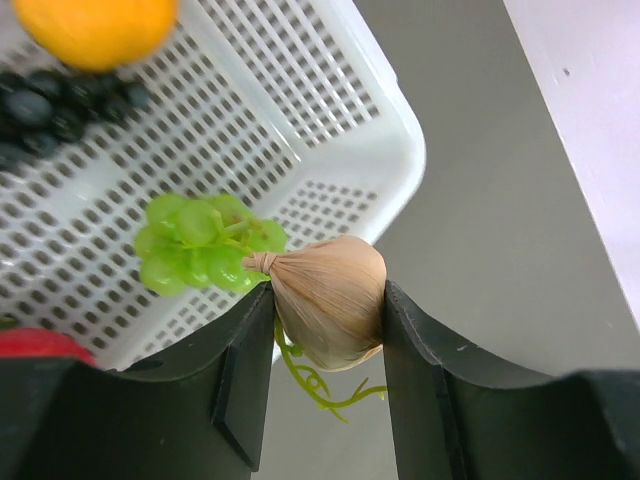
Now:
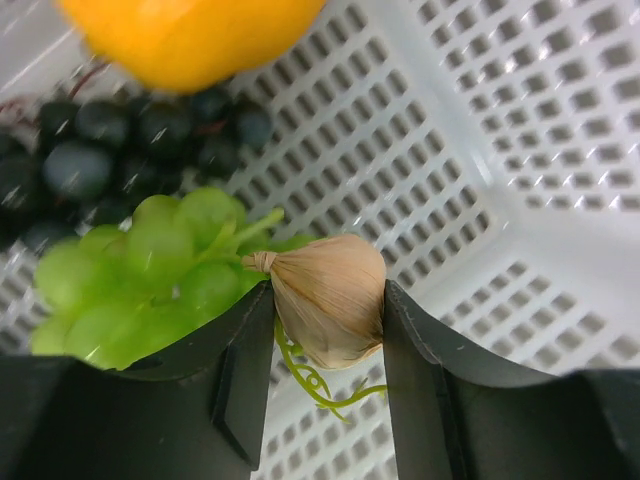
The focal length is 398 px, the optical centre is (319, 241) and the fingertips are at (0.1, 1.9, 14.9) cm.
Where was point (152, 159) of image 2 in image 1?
[77, 111]
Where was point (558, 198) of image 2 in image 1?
[324, 137]
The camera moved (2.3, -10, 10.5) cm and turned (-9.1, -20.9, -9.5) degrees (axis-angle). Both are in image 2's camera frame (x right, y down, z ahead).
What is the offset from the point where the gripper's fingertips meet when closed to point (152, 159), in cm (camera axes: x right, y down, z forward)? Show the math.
Same point in image 1: (77, 111)
Lens distortion: small
With the camera's turn undone = (77, 111) rotated by (9.1, 20.9, 9.5) degrees = (263, 34)
Disparity in y = 34 − 159 = -125 px
Pixels from centre = 34 − 241 = -207 px
Depth = (focal length × move down − pixels from centre × move ahead) ÷ disparity = (398 × (-10) − (-207) × 10.5) ÷ (-125) = (-3980 − (-2173.5)) ÷ (-125) = -1806.5 ÷ (-125) = 14.5 cm
Right of the camera = (x − centre x) × depth ÷ focal length = (152 − 319) × 14.5 ÷ 398 = -6.1 cm
Down from the camera = (y − centre y) × depth ÷ focal length = (159 − 241) × 14.5 ÷ 398 = -3.0 cm
From the fingertips = (right, down, depth) − fingertips = (-6.1, -3.0, 14.5) − (0.1, 1.9, 14.9) = (-6.2, -4.9, -0.4) cm
If I closed now, would that point be between the fingertips? no
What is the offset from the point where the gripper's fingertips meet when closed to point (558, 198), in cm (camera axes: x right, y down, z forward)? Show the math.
Same point in image 1: (324, 137)
Lens distortion: small
With the camera's turn undone = (324, 137) rotated by (9.1, 20.9, 9.5) degrees = (508, 69)
Disparity in y = 69 − 198 = -129 px
Pixels from centre = 69 − 241 = -172 px
Depth = (focal length × move down − pixels from centre × move ahead) ÷ disparity = (398 × (-10) − (-172) × 10.5) ÷ (-129) = (-3980 − (-1806)) ÷ (-129) = -2174 ÷ (-129) = 16.9 cm
Right of the camera ≈ 10.4 cm
Down from the camera ≈ -1.9 cm
From the fingertips = (right, down, depth) − fingertips = (10.4, -1.9, 16.9) − (0.1, 1.9, 14.9) = (10.3, -3.8, 2.0) cm
If I closed now, would that point be between the fingertips? no
